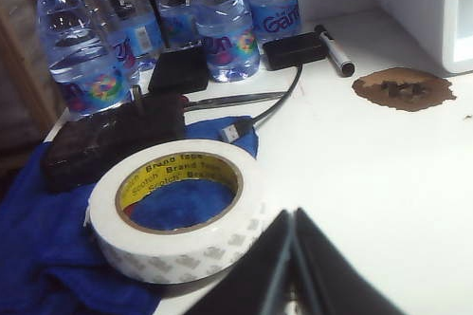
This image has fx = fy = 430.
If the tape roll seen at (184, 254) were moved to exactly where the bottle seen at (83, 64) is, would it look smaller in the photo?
Yes.

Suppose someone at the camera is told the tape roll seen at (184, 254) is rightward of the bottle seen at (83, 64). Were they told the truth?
Yes.

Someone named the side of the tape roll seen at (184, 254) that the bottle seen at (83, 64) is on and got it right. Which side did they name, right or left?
Left.

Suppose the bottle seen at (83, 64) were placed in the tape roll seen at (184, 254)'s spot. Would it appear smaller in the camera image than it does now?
No.

